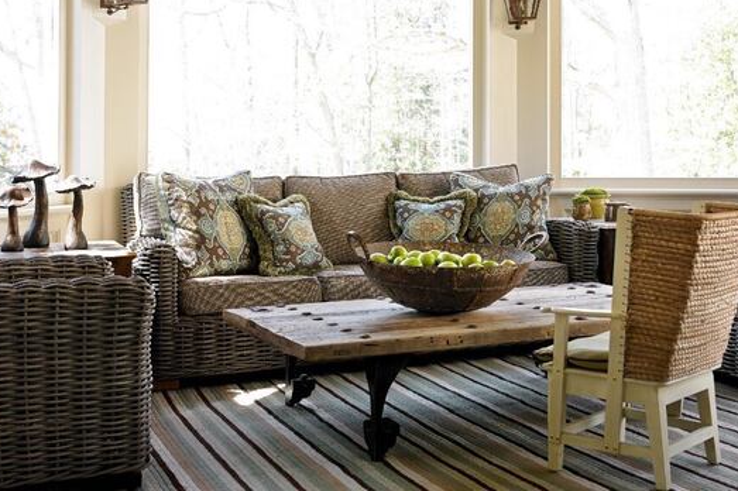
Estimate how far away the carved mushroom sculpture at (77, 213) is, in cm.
459.4
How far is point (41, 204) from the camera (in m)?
4.566
